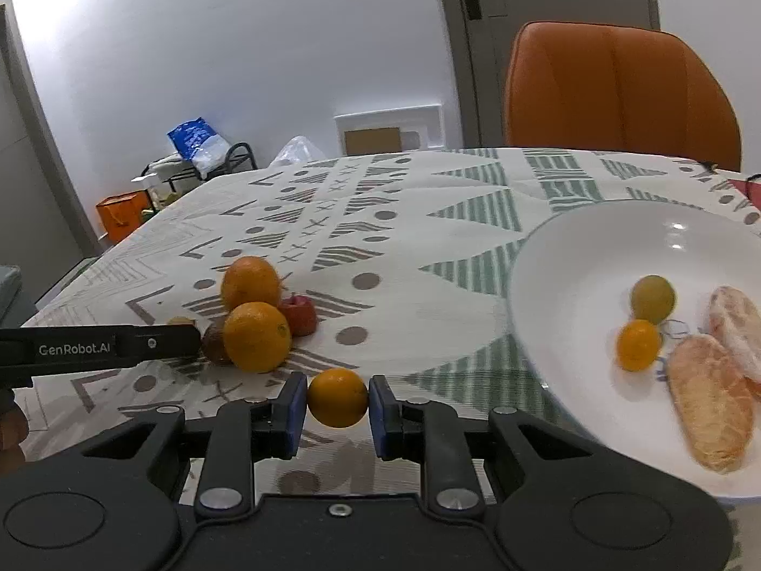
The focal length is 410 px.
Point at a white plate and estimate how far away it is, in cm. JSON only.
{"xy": [576, 269], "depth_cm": 20.3}
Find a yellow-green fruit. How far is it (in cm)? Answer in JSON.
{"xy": [654, 298], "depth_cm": 16.4}
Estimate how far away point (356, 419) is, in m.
0.127
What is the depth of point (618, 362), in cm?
16.2
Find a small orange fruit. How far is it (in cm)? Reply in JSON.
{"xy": [258, 339], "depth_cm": 20.9}
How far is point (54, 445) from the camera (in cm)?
19.8
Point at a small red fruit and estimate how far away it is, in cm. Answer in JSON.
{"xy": [300, 312], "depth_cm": 23.7}
